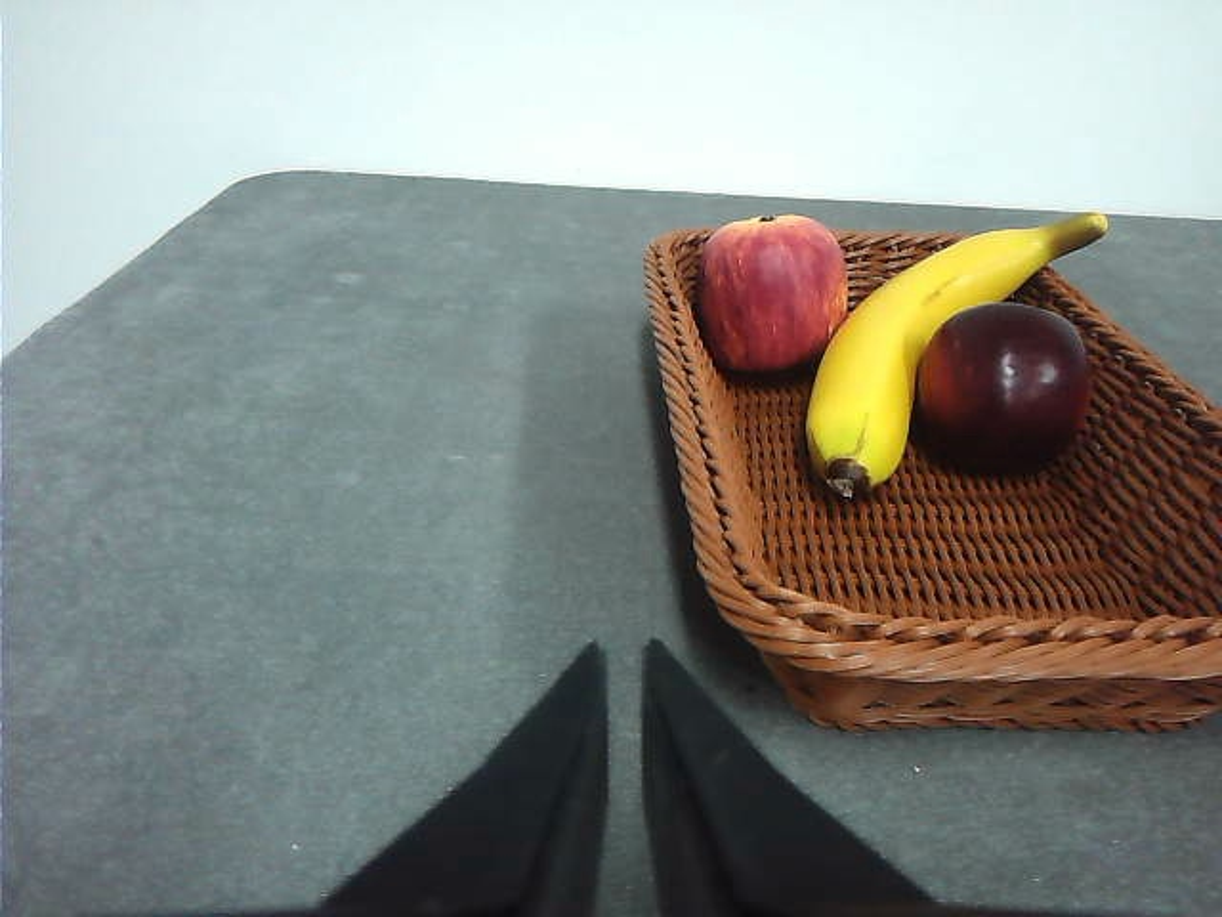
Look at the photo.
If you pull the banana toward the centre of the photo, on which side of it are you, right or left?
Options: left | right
left
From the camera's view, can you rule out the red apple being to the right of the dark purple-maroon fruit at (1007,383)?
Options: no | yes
yes
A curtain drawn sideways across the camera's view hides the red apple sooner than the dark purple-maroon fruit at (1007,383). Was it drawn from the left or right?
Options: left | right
left
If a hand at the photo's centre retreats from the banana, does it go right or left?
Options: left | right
left
